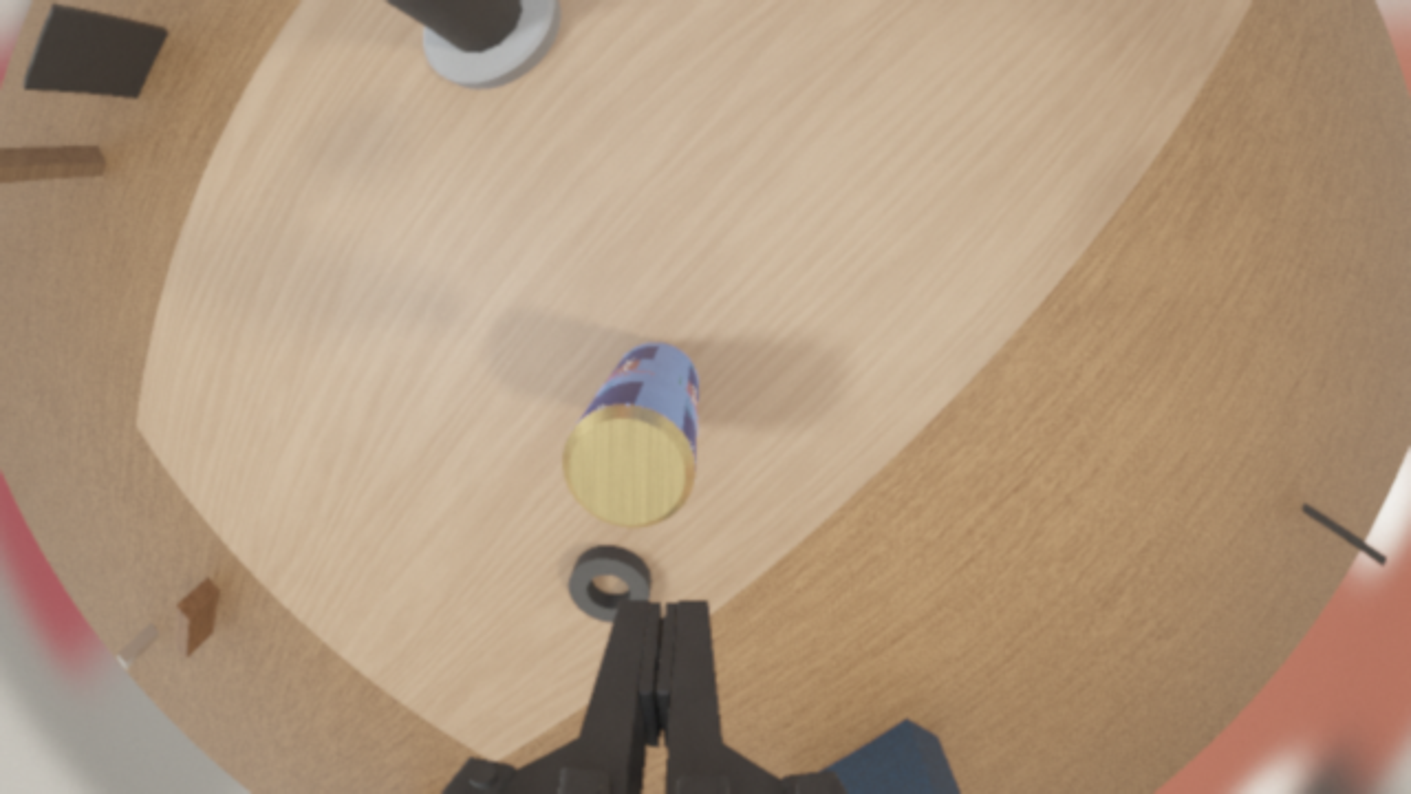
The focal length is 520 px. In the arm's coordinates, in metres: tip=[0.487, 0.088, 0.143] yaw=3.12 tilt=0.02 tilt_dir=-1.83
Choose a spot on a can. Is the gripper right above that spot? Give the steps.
Can: pixel (638, 440)
Where the gripper would land: (682, 454)
Gap right in the picture ≈ -0.016 m
Gap up in the picture ≈ 0.007 m
Picture right, in the arm's axes = (cos(yaw), sin(yaw)) = (cos(3.12), sin(3.12)) = (-1.000, 0.022)
Picture up, in the arm's axes = (-sin(yaw), cos(yaw)) = (-0.022, -1.000)
Move = gap right × picture right + gap up × picture up = -0.016 × (-1.000, 0.022) + 0.007 × (-0.022, -1.000) = (0.016, -0.007) m
New position = tip + move = (0.487, 0.088) + (0.016, -0.007) = (0.503, 0.081) m
Length of the move = √(0.016² + (-0.007)²) = 0.017 m
Lined up (within 0.02 m)? 0.017 < 0.02, so yes
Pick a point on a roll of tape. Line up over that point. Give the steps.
Roll of tape: pixel (607, 563)
Where the gripper would land: (682, 454)
Gap right in the picture ≈ -0.061 m
Gap up in the picture ≈ -0.130 m
Picture right, in the arm's axes = (cos(yaw), sin(yaw)) = (cos(3.12), sin(3.12)) = (-1.000, 0.022)
Picture up, in the arm's axes = (-sin(yaw), cos(yaw)) = (-0.022, -1.000)
Move = gap right × picture right + gap up × picture up = -0.061 × (-1.000, 0.022) + (-0.130) × (-0.022, -1.000) = (0.064, 0.129) m
New position = tip + move = (0.487, 0.088) + (0.064, 0.129) = (0.551, 0.217) m
Length of the move = √(0.064² + 0.129²) = 0.144 m
Lined up before moving (within 0.02 m)? 0.144 ≥ 0.02, so no
